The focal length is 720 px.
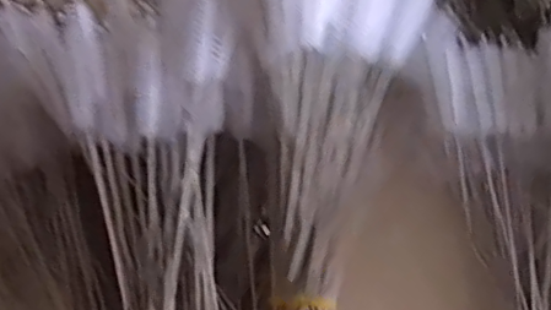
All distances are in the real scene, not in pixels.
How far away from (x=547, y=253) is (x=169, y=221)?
20.2 centimetres

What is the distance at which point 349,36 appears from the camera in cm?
36.0

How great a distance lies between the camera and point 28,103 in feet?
1.323

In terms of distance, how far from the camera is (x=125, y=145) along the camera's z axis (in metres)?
0.364

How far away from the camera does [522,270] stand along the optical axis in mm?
384

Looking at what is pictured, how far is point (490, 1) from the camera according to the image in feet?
1.517

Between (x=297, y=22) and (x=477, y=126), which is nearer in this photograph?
(x=297, y=22)

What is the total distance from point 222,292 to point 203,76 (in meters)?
0.111

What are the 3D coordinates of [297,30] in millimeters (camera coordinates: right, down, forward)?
(11, -60, 347)

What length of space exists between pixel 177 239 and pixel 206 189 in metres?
0.030

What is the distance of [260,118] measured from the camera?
0.375 meters

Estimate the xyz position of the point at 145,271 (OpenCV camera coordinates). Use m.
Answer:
(-0.064, 0.058, 0.360)

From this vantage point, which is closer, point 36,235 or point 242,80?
point 242,80

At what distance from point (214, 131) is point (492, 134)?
15.4cm

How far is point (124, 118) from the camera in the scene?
362 mm

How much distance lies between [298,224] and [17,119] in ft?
0.567

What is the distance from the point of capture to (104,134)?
36.4 cm

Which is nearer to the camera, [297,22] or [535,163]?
[297,22]

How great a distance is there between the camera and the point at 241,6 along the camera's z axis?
35.9 centimetres

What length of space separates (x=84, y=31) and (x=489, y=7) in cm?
25.5

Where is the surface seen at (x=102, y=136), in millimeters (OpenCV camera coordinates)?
(-86, -9, 364)
